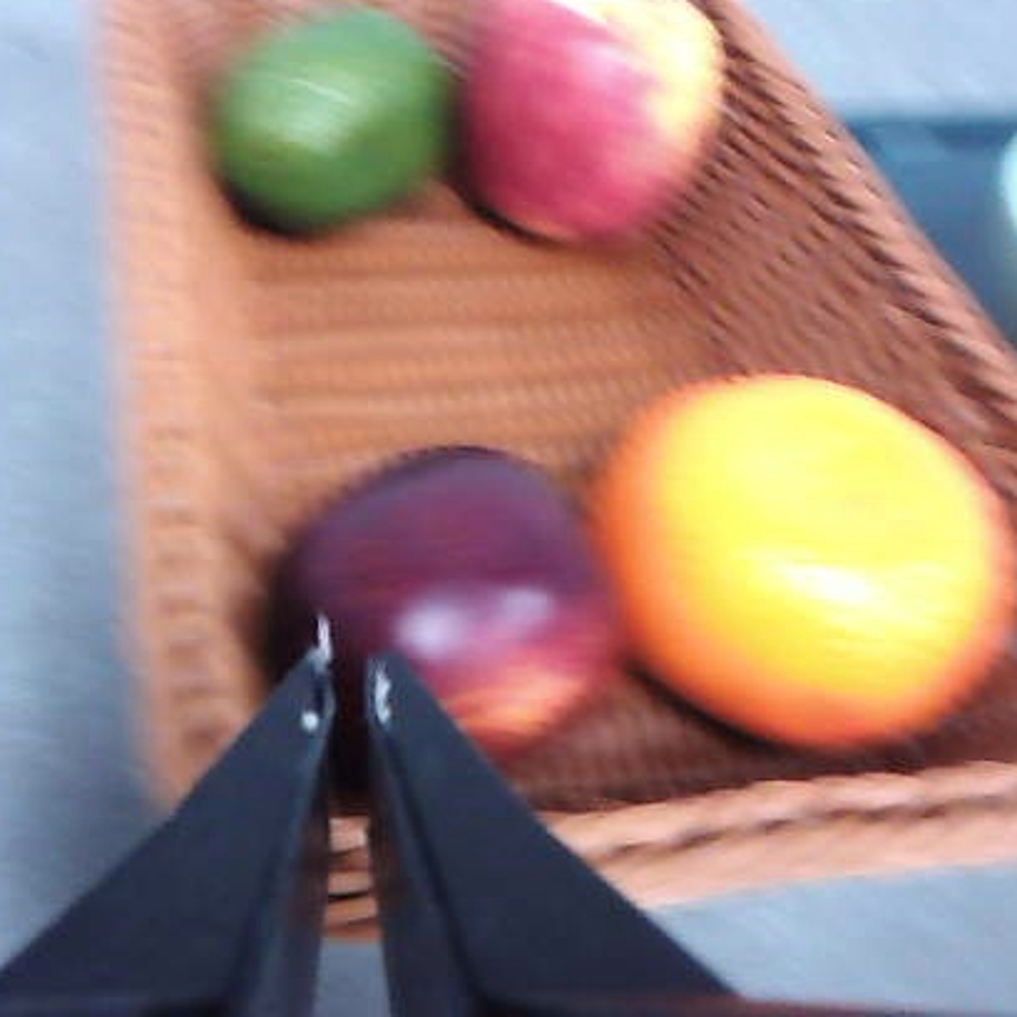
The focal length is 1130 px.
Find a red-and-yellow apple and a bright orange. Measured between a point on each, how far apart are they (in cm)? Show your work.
Red-and-yellow apple: pixel (595, 65), depth ≈ 30.2 cm
Bright orange: pixel (811, 555), depth ≈ 20.9 cm
Gap in the image plane ≈ 12.1 cm
Depth gap = 30.2 − 20.9 = 9.3 cm
Distance = √(gap in the image plane² + depth gap²) = √(12.1² + 9.3²) = 15.3 cm
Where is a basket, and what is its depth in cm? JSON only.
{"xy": [287, 364], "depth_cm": 30.8}
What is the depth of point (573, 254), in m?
0.35
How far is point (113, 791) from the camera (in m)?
0.24
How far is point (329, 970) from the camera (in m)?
0.21
